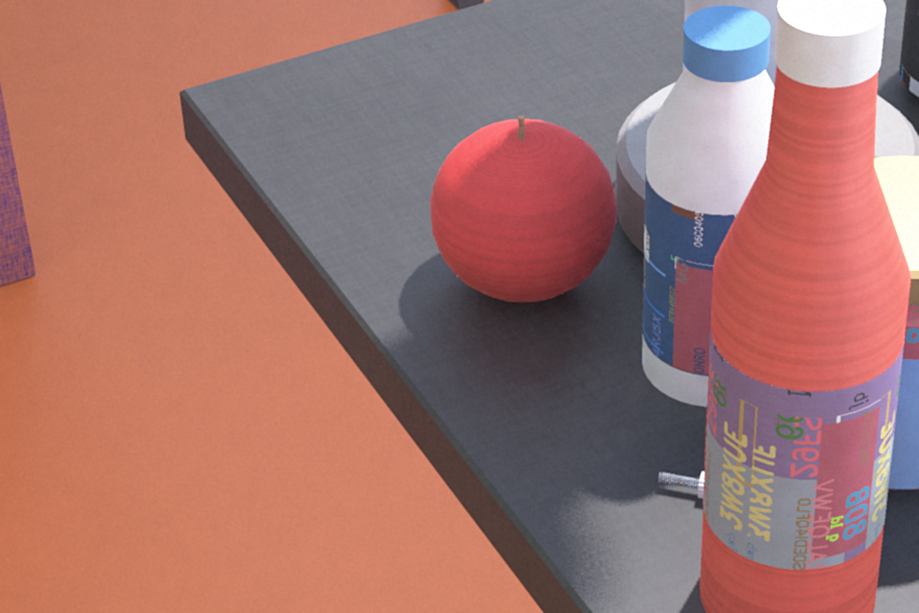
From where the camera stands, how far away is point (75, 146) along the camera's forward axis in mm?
2480

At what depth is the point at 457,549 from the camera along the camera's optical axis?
1.963m

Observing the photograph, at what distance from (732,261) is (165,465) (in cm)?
142.8

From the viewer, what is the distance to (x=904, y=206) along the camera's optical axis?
2.588ft

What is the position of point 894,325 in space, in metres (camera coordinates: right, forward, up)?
(0.131, 0.687, -0.006)

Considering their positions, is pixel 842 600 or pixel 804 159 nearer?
pixel 804 159

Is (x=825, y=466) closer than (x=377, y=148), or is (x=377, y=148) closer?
(x=825, y=466)

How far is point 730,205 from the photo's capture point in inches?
31.65

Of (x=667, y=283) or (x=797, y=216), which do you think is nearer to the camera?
(x=797, y=216)

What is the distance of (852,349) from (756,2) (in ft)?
0.720

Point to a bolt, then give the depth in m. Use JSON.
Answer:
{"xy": [683, 482], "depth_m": 0.820}

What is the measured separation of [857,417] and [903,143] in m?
0.263

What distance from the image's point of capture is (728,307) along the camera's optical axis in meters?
0.690

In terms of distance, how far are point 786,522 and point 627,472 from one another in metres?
0.119

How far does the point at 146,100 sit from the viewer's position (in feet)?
8.359

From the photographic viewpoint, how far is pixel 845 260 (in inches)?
26.33

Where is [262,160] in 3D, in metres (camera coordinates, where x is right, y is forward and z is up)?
(-0.087, 1.003, 0.064)

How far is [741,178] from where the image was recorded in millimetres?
797
